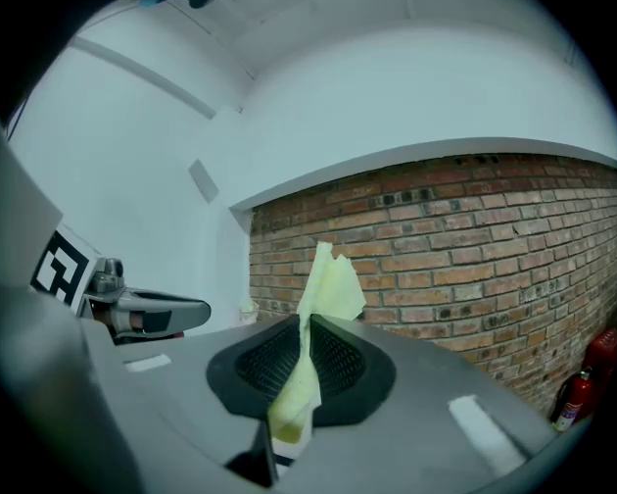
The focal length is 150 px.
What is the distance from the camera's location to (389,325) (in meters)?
0.44

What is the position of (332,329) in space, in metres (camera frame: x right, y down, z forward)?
(0.015, 0.051, 0.084)

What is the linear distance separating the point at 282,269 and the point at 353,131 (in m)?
0.64

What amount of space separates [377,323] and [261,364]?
20.49 inches

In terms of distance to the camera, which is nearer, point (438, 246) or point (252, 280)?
point (438, 246)

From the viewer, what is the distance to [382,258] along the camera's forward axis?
0.49 m

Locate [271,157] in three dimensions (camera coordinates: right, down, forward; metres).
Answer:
(-0.169, -0.412, 0.605)

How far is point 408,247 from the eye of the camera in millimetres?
450

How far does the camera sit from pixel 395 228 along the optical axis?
48.0 cm

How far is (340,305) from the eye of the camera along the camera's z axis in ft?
0.40

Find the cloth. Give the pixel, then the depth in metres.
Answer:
(330, 284), 0.119 metres

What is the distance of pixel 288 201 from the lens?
28.50 inches

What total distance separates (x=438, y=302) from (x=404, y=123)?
23.51 inches

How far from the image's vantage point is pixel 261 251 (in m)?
0.77

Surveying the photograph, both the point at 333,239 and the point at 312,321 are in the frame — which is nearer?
the point at 312,321

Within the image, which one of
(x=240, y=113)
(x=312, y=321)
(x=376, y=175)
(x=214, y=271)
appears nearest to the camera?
(x=312, y=321)

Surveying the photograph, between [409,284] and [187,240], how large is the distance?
0.99 metres

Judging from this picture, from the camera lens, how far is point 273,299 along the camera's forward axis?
0.68 m
